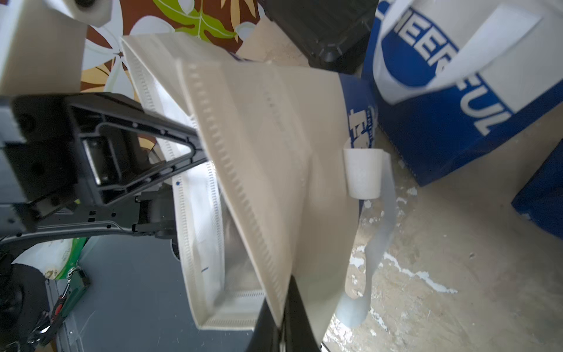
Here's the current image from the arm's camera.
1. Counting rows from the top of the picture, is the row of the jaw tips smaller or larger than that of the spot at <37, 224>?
The row number is larger for the jaw tips.
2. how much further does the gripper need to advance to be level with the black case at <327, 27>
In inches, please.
The forward distance from the fingertips along the approach axis to the black case is 15.9 inches.
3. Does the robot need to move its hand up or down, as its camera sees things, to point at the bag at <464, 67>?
In this camera frame, the fingers aim at the bag at <464, 67> once they move up.
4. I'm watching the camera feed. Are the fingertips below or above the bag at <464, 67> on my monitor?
In the shot, the fingertips are below the bag at <464, 67>.
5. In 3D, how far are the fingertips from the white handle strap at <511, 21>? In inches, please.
The gap between the jaw tips and the white handle strap at <511, 21> is about 8.8 inches.
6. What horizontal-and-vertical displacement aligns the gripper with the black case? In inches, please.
The planar move that aligns the end effector with the black case is 3.5 inches right and 6.2 inches up.
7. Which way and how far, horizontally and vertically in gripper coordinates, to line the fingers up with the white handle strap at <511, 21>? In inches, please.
To center the white handle strap at <511, 21> on the tool axis, the gripper moves 6.2 inches right and 4.6 inches up.
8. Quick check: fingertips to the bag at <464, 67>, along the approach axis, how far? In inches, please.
Projected onto the approach axis, the distance from the fingertips to the bag at <464, 67> comes to 4.8 inches.
